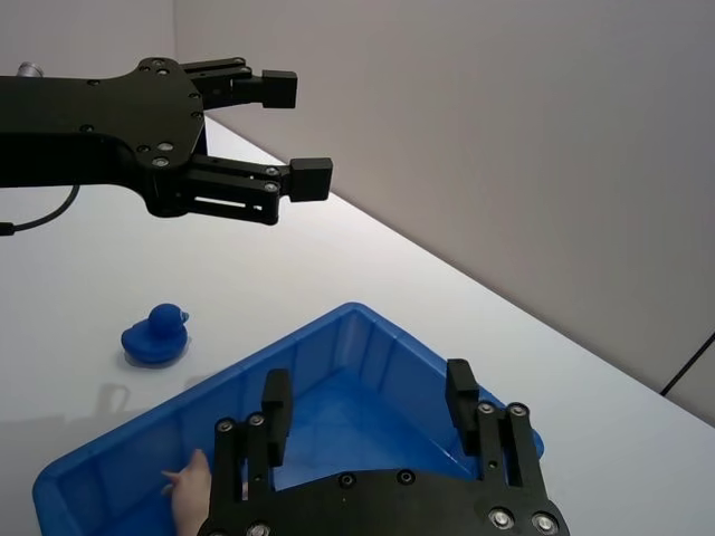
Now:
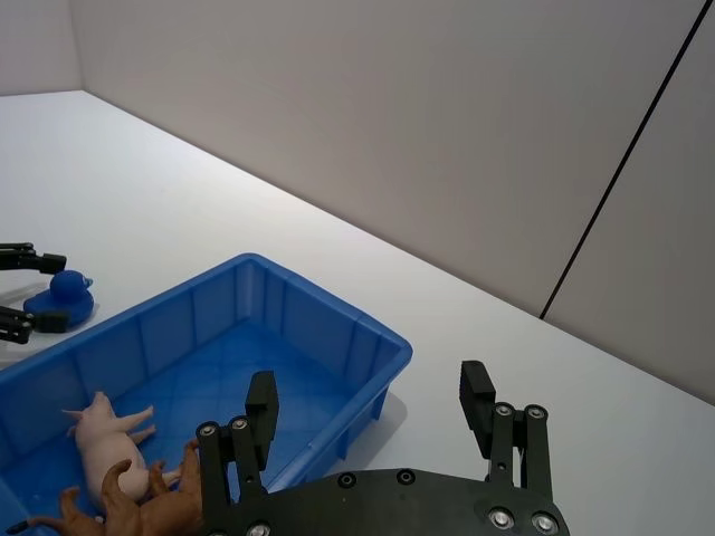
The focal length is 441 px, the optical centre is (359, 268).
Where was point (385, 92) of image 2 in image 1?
[503, 129]
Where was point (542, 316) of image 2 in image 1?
[663, 392]
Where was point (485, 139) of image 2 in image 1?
[617, 192]
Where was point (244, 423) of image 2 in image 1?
on the gripper
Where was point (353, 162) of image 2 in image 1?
[455, 199]
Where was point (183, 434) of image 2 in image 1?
hidden
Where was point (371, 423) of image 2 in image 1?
hidden
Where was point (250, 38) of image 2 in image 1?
[357, 61]
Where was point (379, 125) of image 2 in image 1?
[490, 164]
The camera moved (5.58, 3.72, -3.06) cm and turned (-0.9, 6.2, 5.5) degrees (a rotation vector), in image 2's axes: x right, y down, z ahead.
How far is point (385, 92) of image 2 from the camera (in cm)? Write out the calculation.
Match in image 1: (503, 129)
Lens distortion: small
With the camera's turn undone = (503, 129) rotated by (0.9, -6.2, -5.5) degrees = (439, 115)
Shift in x = 439 − 385 = 54 px
Pixels from centre = 439 − 359 = 80 px
Depth = (focal length × move right − pixels from centre × move ahead) ÷ shift = (441 × 5.58 − 80 × (-3.06)) ÷ 54 = (2460.78 − (-244.8)) ÷ 54 = 2705.58 ÷ 54 = 50.1 cm
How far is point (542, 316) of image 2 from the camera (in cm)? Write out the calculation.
Match in image 1: (663, 392)
Lens distortion: small
With the camera's turn undone = (663, 392) rotated by (0.9, -6.2, -5.5) degrees = (606, 351)
Shift in x = 606 − 542 = 64 px
Pixels from centre = 606 − 359 = 247 px
Depth = (focal length × move right − pixels from centre × move ahead) ÷ shift = (441 × 5.58 − 247 × (-3.06)) ÷ 64 = (2460.78 − (-755.82)) ÷ 64 = 3216.6 ÷ 64 = 50.3 cm
